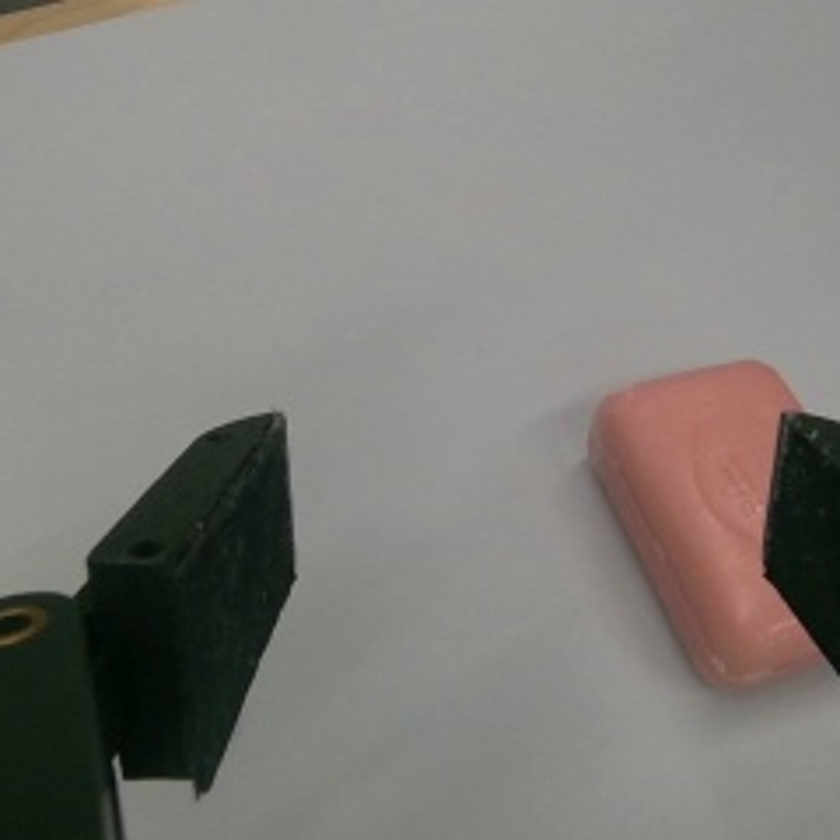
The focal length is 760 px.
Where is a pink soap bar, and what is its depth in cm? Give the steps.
Location: (684, 428)
Endpoints: (685, 375), (741, 685)
Size in the image = sqrt((741 - 685)^2 + (685 - 375)^2) = 315 px
Real size ≈ 7.8 cm
Distance = focal length * real size / size in the image = 760 * 7.8 / 315 = 18.8 cm
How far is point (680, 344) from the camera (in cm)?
24.5
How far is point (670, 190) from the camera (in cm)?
29.3
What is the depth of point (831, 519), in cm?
8.6
